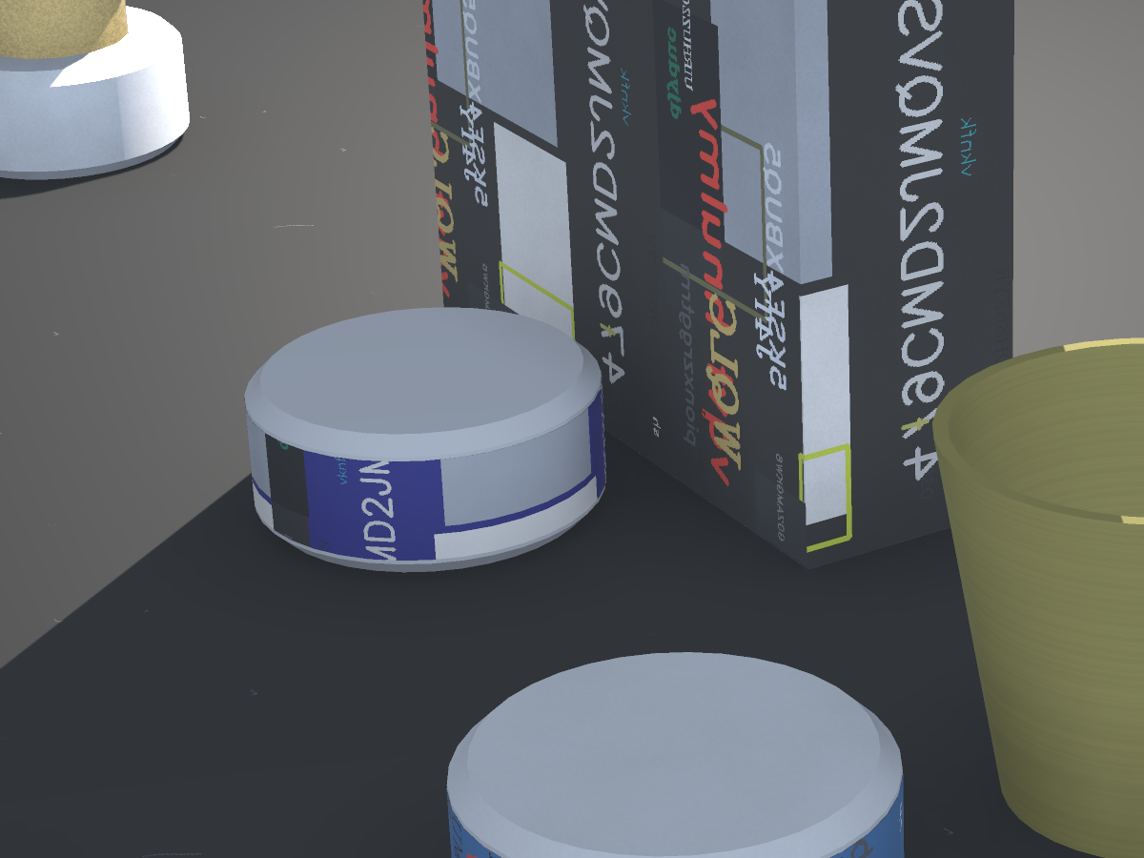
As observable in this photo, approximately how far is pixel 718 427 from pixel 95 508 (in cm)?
15.4

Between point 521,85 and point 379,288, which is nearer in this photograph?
point 521,85

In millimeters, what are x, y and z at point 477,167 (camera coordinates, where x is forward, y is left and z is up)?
(882, 25, 68)

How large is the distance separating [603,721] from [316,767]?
85 mm

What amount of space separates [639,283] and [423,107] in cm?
29.5

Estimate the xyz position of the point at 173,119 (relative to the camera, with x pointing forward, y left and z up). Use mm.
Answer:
(1062, 125, 97)

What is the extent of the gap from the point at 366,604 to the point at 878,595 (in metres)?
0.116

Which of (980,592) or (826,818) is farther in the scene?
(980,592)

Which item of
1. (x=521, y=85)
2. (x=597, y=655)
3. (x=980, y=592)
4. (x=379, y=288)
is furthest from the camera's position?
(x=379, y=288)

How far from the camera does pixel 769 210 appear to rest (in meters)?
0.750

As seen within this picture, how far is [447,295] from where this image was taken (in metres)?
0.919

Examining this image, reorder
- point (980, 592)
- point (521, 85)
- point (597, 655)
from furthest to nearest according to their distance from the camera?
point (521, 85)
point (597, 655)
point (980, 592)

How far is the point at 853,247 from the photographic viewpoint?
0.749 m

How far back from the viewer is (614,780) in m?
0.622

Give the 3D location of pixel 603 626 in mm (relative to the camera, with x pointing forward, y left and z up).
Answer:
(754, -7, -44)

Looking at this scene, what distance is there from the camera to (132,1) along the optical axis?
48.07 inches

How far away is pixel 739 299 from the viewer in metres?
0.772

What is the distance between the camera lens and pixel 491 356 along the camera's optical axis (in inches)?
31.87

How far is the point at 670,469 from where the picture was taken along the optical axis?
2.702 ft

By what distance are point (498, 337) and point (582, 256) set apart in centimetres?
3.5

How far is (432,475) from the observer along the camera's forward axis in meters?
0.770

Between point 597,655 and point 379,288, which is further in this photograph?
point 379,288

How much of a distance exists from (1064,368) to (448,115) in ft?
0.835
